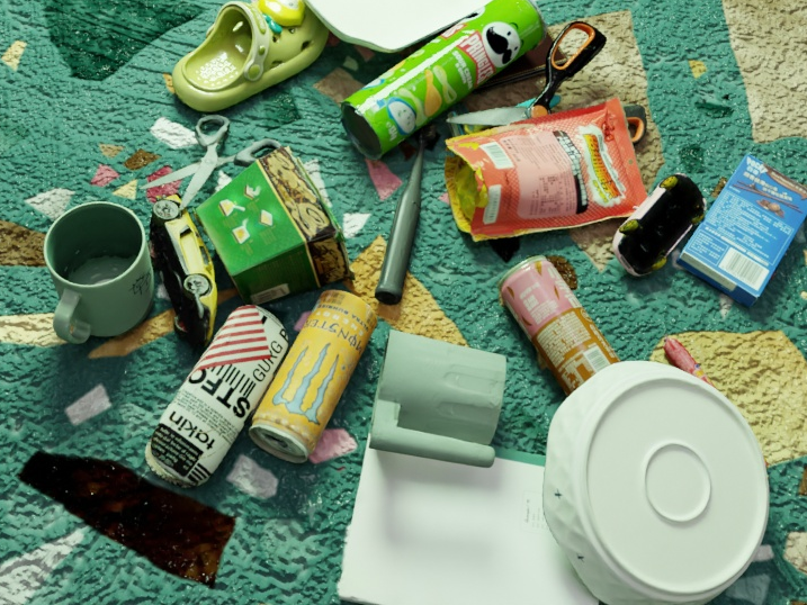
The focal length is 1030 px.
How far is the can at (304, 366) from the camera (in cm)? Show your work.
Edge pixels: (355, 295), (272, 455)
Actual span parallel to the image plane: about 15.6 cm
Apparent span = sqrt((355 - 272)^2 + (455 - 295)^2) = 180 px
Depth = focal length * actual span / apparent span = 1030 * 15.6 / 180 = 89.3 cm
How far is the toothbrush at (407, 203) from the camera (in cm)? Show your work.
Edge pixels: (428, 124), (387, 304)
Actual span parallel to the image plane: about 18.2 cm
Apparent span = sqrt((428 - 387)^2 + (304 - 124)^2) = 185 px
Depth = focal length * actual span / apparent span = 1030 * 18.2 / 185 = 101.3 cm
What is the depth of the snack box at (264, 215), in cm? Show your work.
Edge pixels: (268, 150), (339, 281)
Actual span parallel to the image plane: about 13.6 cm
Apparent span = sqrt((339 - 268)^2 + (281 - 150)^2) = 149 px
Depth = focal length * actual span / apparent span = 1030 * 13.6 / 149 = 94.0 cm
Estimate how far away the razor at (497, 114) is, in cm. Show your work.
Edge pixels: (449, 126), (558, 104)
Actual span parallel to the image plane: about 11.8 cm
Apparent span = sqrt((558 - 449)^2 + (126 - 104)^2) = 111 px
Depth = focal length * actual span / apparent span = 1030 * 11.8 / 111 = 109.5 cm
